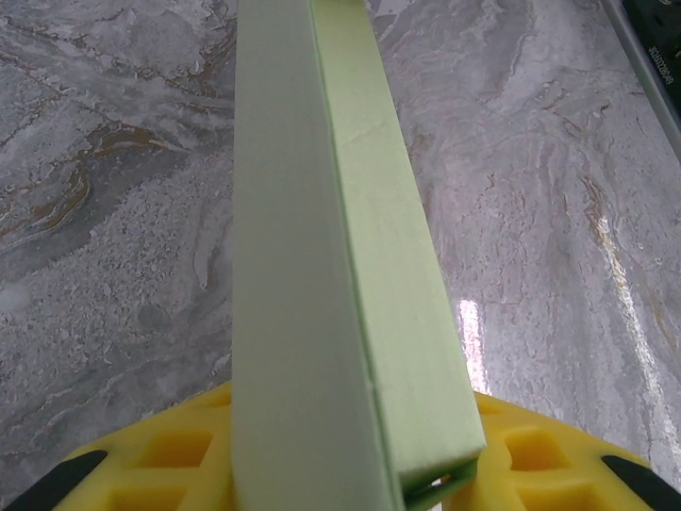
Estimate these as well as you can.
Operator: distance camera the point at column 480, row 269
A) 47 centimeters
B) 22 centimeters
Robot: B
Operator: So how far away from us is the point at column 587, row 356 in this picture?
A) 14 centimeters
B) 20 centimeters
Robot: B
Operator: How far away does the point at column 582, row 179 sit from the point where this was shot?
A) 53 centimeters
B) 26 centimeters
Robot: B
Operator: Would you say the point at column 42, row 124 sits under 10 centimeters away from the camera?
A) Yes
B) No
Robot: B
Operator: How far back from the lens is the point at column 464, row 84?
A) 29 centimeters
B) 50 centimeters
C) 16 centimeters
Robot: A
Operator: Tell me which of the point at column 155, row 380 and the point at column 517, row 110 sits nearer to the lens.
A) the point at column 155, row 380
B) the point at column 517, row 110
Robot: A
